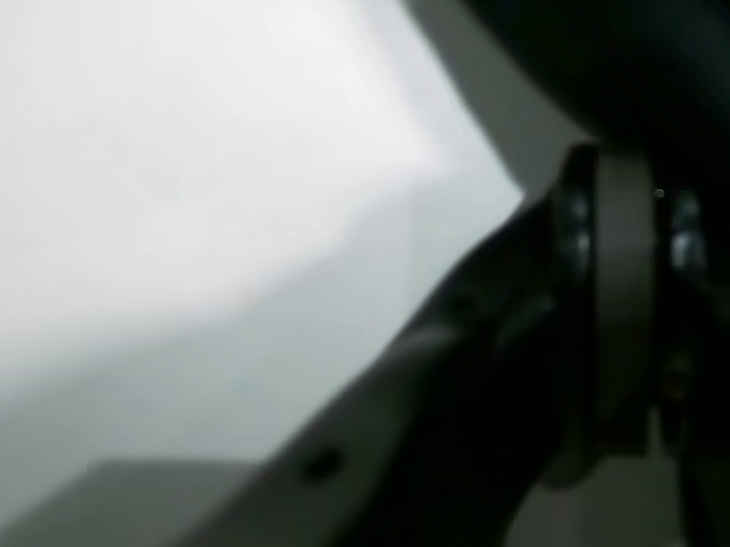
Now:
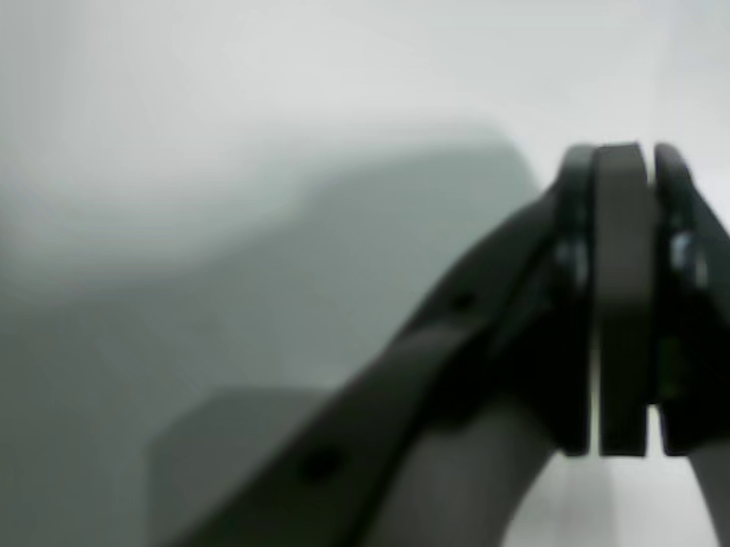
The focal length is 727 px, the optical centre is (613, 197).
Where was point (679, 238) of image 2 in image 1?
on the gripper
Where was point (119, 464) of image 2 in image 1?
out of view
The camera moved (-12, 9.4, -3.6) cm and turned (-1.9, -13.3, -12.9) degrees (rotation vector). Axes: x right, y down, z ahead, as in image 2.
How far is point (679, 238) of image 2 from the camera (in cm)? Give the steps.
Same point in image 1: it moves with the camera, so can't triangulate
Depth by eye ≈ 9.4 cm
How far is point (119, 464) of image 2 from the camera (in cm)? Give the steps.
Same point in image 1: out of view, so can't triangulate
Depth by eye ≈ 14.3 cm
